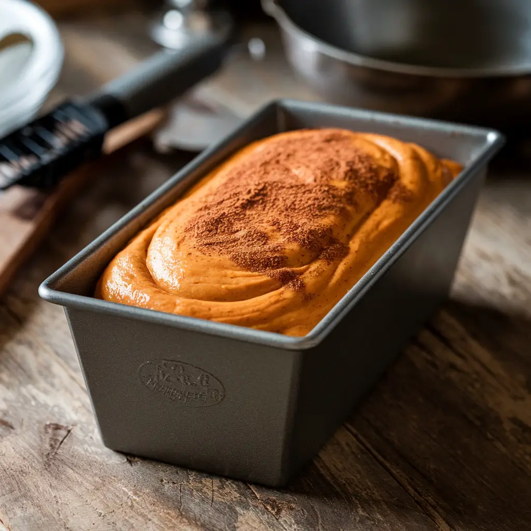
Of the black handle and the pan rim located at <338, 308>, the one nearer the lens is the pan rim.
The longest visible dimension of the embossed logo on pan located at <182, 382> is 3.7cm.
Side to side, the width of the black handle is about 2.9cm.
The width of the metal loaf pan located at <252, 367> is 13.2cm.
